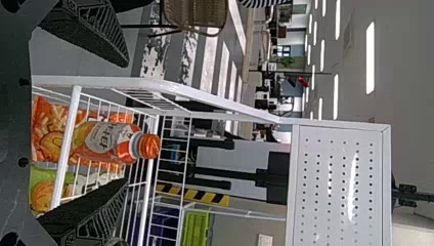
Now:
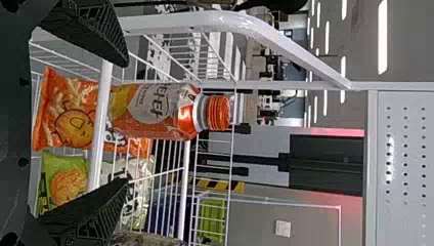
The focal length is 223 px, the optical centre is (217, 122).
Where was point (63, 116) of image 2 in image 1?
[47, 136]
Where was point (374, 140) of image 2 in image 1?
[294, 165]
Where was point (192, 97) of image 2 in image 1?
[130, 135]
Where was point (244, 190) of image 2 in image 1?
[228, 203]
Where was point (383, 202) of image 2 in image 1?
[299, 216]
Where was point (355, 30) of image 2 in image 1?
[347, 50]
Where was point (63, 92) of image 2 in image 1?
[49, 117]
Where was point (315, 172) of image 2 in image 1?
hidden
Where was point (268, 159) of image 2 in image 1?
[247, 174]
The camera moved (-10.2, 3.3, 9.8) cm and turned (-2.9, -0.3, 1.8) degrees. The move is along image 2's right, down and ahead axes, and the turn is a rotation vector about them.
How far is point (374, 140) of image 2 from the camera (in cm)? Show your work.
Match in image 1: (294, 165)
Lens distortion: small
Without the rotation = (294, 165) rotated by (2.9, 0.3, -1.8) degrees = (296, 151)
Disparity in x = 296 - 374 = -78 px
Pixels from centre = 296 - 217 = 79 px
Depth = (focal length * move right - pixels from centre * move ahead) / disparity = (223 * (-10.2) - 79 * 9.8) / (-78) = (-2274.6 - 774.2) / (-78) = -3048.8 / (-78) = 39.1 cm
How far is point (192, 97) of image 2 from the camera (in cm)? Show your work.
Match in image 1: (130, 135)
Lens distortion: small
Without the rotation = (130, 135) rotated by (2.9, 0.3, -1.8) degrees = (132, 126)
Disparity in x = 132 - 192 = -60 px
Pixels from centre = 132 - 217 = -85 px
Depth = (focal length * move right - pixels from centre * move ahead) / disparity = (223 * (-10.2) - (-85) * 9.8) / (-60) = (-2274.6 - (-833)) / (-60) = -1441.6 / (-60) = 24.0 cm
